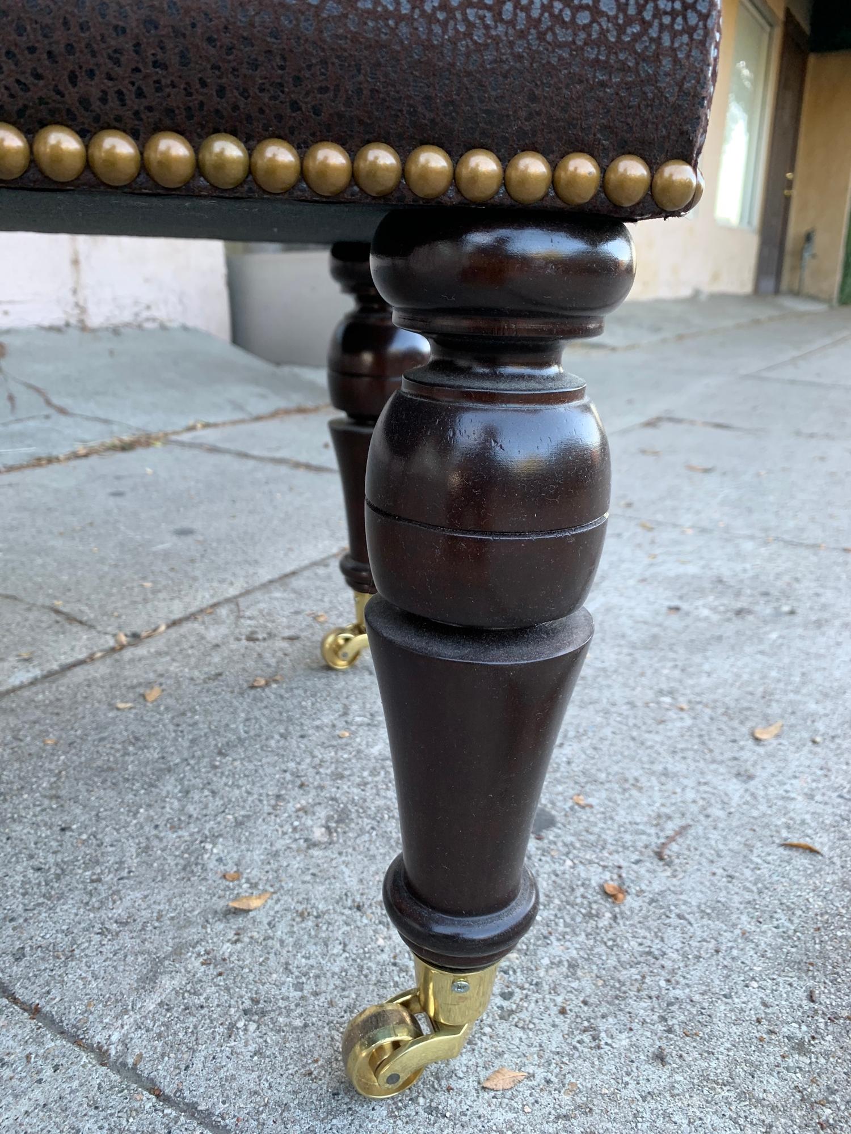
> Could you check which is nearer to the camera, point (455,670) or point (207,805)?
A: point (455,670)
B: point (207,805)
A
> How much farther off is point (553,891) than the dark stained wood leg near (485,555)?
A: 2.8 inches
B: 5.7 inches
B
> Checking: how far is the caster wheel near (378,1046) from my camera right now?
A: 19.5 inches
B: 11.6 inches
A
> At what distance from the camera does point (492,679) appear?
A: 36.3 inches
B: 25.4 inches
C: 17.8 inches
C
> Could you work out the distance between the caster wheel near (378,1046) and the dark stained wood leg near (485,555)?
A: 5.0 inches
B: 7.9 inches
B
